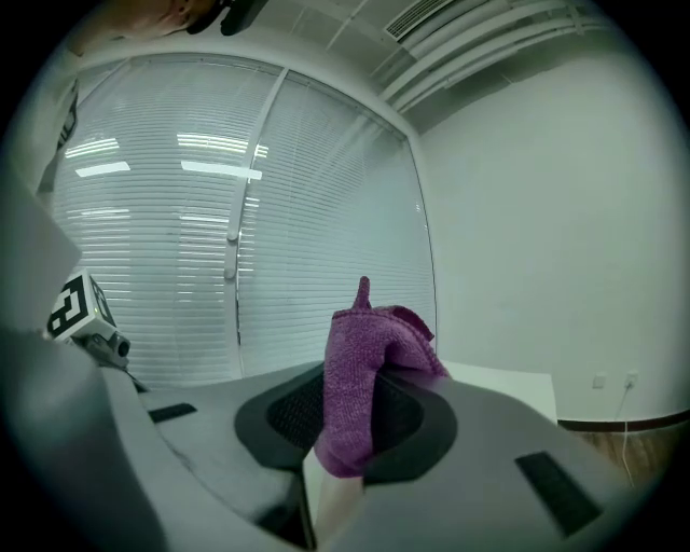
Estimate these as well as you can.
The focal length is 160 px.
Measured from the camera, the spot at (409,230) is 94.9 cm away.
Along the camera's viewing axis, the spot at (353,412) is 6.2 cm out.
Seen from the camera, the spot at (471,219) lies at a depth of 88.7 cm.
